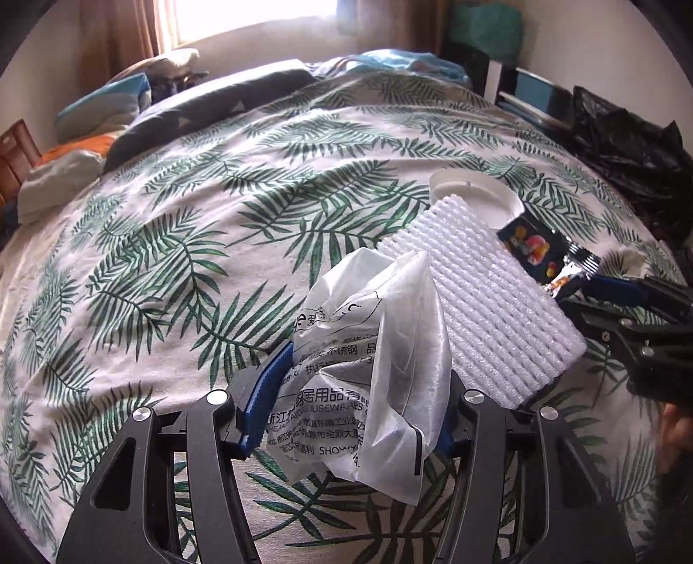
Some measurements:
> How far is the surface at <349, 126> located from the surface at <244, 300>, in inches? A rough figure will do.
It's about 13 in.
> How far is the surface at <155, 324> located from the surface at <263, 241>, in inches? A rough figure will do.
It's about 4 in.
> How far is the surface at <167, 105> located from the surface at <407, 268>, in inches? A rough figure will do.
It's about 35 in.
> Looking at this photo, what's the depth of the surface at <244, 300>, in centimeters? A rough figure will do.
That's 17 cm.
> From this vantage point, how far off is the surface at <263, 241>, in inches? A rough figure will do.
It's 8 in away.
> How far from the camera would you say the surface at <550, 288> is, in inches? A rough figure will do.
It's about 5 in away.
